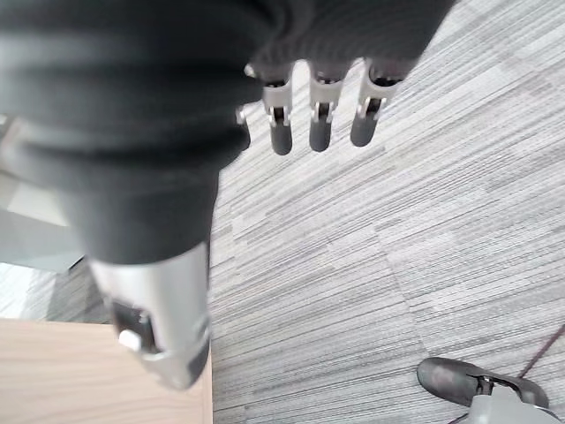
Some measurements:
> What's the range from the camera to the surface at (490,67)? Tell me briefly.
Roughly 24.1 inches from the viewpoint.
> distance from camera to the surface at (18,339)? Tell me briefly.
Close to 17.0 inches.
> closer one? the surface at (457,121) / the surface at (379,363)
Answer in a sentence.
The surface at (379,363) is in front.
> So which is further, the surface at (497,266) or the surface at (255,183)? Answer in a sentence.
That's the surface at (255,183).
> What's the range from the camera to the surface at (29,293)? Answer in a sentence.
It's about 58.6 inches away.
